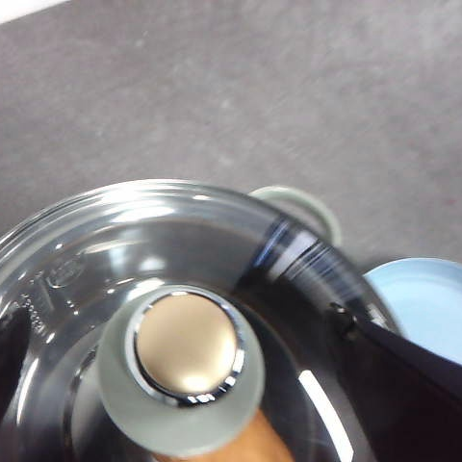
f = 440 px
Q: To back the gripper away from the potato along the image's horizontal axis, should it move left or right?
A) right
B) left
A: B)
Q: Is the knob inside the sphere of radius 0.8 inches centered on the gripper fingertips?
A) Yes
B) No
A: B)
